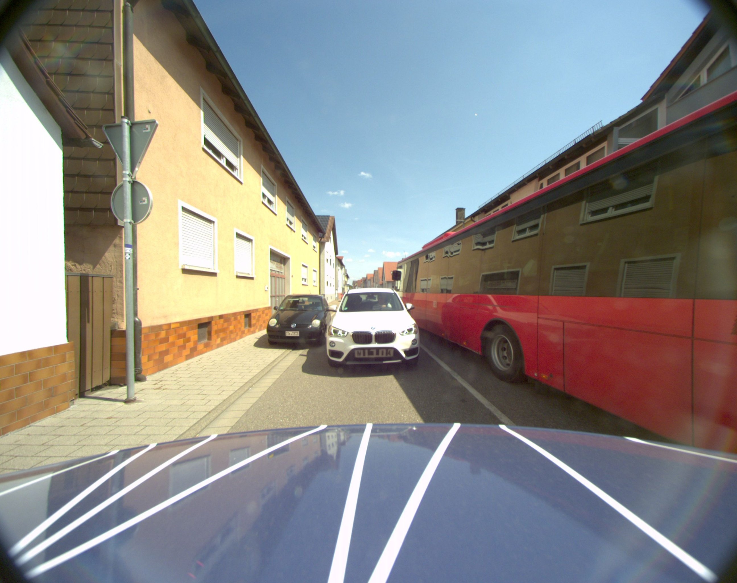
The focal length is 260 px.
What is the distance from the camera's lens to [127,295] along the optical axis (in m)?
4.04

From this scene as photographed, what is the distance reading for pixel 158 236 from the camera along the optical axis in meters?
4.85

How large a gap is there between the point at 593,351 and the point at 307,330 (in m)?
5.74

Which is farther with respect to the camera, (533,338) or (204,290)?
(204,290)

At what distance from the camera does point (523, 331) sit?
12.0 ft

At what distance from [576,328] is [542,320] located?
1.59 feet

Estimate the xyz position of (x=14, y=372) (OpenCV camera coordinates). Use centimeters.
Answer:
(-382, 83, 278)

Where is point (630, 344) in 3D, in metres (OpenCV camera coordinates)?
(2.32, 0.44, 2.31)

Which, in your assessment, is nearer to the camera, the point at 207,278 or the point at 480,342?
the point at 480,342

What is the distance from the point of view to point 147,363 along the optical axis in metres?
4.48

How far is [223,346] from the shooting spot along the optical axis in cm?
699

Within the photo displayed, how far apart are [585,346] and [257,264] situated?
9477 mm

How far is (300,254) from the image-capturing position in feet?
53.4

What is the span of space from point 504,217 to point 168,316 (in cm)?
650

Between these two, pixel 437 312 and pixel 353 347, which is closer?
pixel 353 347

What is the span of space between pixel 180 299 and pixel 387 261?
6377 centimetres

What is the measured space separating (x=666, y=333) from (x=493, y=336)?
8.08ft

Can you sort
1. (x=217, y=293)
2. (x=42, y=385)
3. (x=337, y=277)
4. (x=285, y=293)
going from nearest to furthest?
(x=42, y=385) → (x=217, y=293) → (x=285, y=293) → (x=337, y=277)

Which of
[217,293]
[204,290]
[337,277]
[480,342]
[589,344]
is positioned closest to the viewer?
[589,344]

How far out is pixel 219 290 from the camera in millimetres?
6924

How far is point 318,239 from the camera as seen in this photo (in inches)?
918

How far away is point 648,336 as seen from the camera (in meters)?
2.18

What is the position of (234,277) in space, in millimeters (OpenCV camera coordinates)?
(-4015, -491, 7673)
